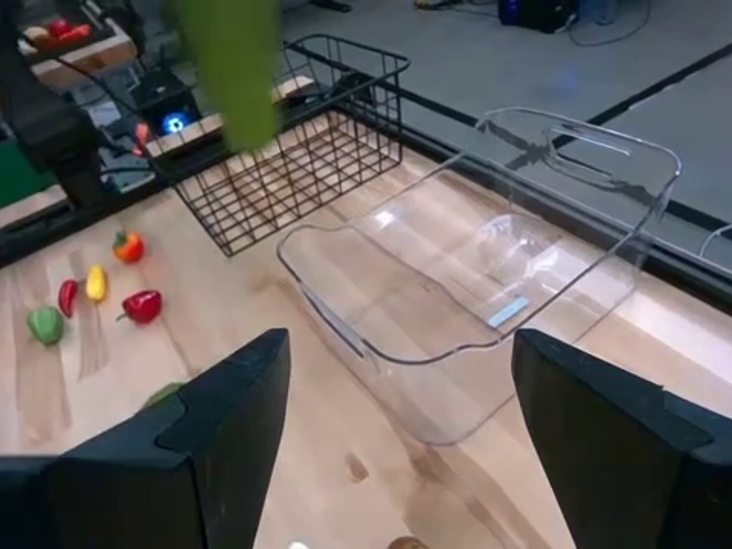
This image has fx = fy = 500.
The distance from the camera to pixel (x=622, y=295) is 385 mm.
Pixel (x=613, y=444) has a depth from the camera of 76 mm.
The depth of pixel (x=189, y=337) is 455 mm.
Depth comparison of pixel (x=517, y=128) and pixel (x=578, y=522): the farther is pixel (x=517, y=128).
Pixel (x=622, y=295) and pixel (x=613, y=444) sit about 350 mm from each other.
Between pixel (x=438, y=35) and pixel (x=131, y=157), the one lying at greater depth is pixel (x=438, y=35).
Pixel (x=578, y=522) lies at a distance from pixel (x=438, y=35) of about 3684 mm.
